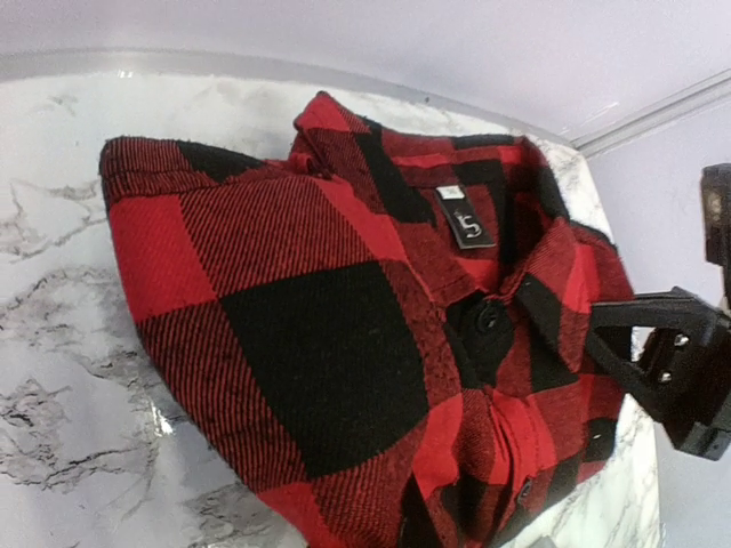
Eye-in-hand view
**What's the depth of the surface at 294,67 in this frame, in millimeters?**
220 mm

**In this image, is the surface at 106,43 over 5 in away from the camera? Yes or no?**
yes

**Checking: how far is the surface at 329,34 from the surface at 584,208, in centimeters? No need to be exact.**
39 cm

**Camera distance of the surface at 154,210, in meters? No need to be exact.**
0.06 m

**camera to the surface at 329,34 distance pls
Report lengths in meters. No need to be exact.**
0.21 m

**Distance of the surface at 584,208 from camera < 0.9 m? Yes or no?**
yes

